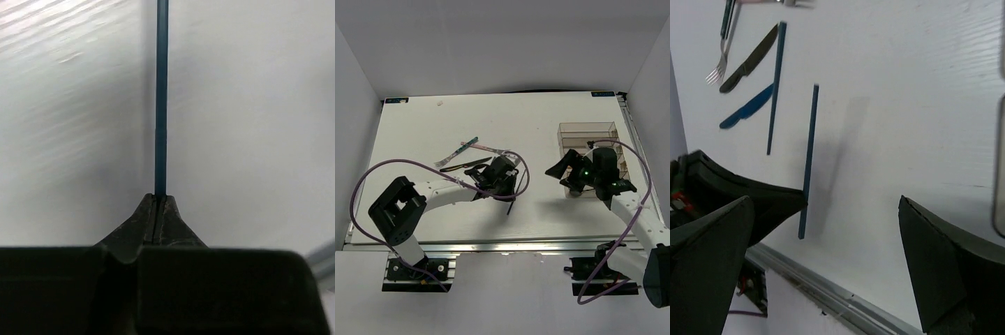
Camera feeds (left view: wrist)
How far back from the lens is the thin dark-blue stick at x=160, y=105? Use millimetres. No need to be exact. Use a full sentence.
The camera depth at the thin dark-blue stick at x=160, y=105 is 152 mm.
Quick one: depth of the spot at pixel x=88, y=142? Use millimetres. No need to be exact. Use a full sentence.
The range from the camera to the spot at pixel x=88, y=142 is 151 mm.
Where along the depth axis is the spot at pixel x=276, y=179, counting from the camera? Use millimetres. No need to be exact. Use a full sentence.
Seen from the camera, the spot at pixel x=276, y=179 lies at a depth of 195 mm.
Depth of the spot at pixel x=6, y=151 from the viewer? Use millimetres. No need to be exact. Use a full sentence.
Relative to the camera, the spot at pixel x=6, y=151 sits at a depth of 141 mm.
Can you tell me whether the spot at pixel x=247, y=131 or the spot at pixel x=285, y=197 is closer to the camera? Use a full sentence.
Between the spot at pixel x=247, y=131 and the spot at pixel x=285, y=197, the one more in the foreground is the spot at pixel x=247, y=131.
